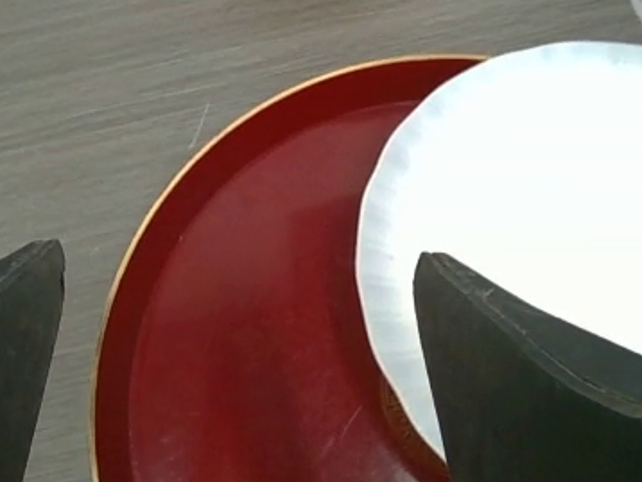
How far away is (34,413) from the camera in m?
0.131

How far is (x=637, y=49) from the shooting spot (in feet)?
1.025

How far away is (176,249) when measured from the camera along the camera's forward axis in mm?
312

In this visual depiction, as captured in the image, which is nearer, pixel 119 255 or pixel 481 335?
pixel 481 335

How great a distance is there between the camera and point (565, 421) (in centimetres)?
8.5

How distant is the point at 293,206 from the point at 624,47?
16.1cm

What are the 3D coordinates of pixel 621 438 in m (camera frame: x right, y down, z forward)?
(0.029, 0.019, 0.073)

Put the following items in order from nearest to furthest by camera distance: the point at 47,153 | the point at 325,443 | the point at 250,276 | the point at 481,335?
the point at 481,335
the point at 325,443
the point at 250,276
the point at 47,153

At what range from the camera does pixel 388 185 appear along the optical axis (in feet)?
0.941

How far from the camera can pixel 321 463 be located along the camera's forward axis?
287 millimetres

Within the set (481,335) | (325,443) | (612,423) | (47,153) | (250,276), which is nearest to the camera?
(612,423)

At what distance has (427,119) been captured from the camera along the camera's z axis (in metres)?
0.299

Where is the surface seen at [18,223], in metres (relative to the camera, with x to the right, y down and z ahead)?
(-0.144, -0.008, 0.323)

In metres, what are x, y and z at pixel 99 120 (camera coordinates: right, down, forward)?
(-0.112, -0.061, 0.345)

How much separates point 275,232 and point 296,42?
0.364 feet

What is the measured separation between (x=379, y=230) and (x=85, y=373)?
140 mm

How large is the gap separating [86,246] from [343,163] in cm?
12.7

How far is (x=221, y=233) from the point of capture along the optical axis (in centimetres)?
31.7

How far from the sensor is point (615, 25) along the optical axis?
1.233ft

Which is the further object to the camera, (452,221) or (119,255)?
(119,255)

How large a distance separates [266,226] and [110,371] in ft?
0.307

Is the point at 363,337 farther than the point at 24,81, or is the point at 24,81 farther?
the point at 24,81

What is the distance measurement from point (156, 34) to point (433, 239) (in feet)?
0.618
